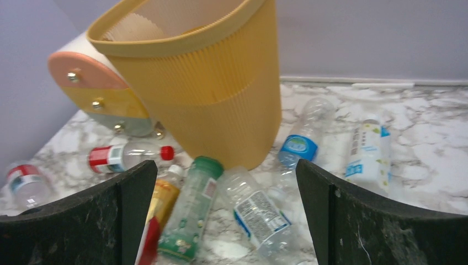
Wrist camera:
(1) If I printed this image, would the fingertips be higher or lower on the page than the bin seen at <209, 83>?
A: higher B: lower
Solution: B: lower
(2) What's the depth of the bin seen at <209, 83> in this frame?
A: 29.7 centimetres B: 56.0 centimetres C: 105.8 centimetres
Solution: A: 29.7 centimetres
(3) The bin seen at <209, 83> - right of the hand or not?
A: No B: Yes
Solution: A: No
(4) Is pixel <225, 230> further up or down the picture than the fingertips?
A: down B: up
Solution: A: down
